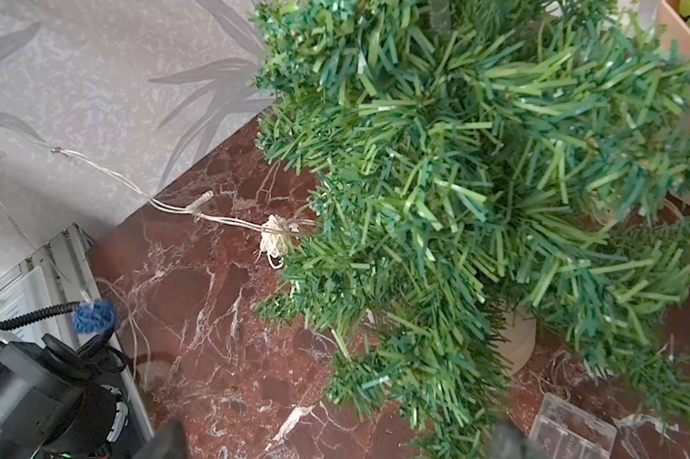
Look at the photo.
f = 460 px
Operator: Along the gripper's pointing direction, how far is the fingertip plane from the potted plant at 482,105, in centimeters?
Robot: 11.9 centimeters
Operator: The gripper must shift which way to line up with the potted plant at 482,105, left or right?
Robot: right
